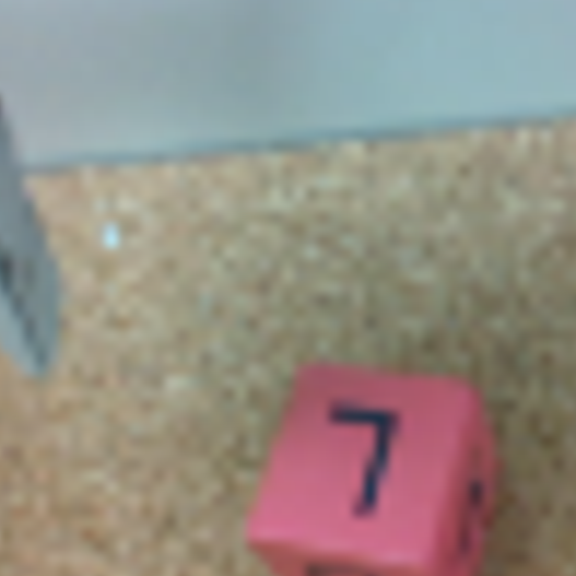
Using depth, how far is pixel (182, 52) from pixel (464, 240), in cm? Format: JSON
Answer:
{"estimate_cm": 7.4}
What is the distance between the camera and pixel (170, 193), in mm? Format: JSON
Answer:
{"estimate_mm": 298}
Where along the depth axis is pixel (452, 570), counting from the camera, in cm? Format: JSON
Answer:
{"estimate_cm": 21.4}
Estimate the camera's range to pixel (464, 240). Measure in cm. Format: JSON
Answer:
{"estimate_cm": 27.1}
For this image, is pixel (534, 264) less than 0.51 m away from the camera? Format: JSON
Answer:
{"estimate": true}
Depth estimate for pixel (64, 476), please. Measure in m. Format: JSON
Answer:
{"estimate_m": 0.267}
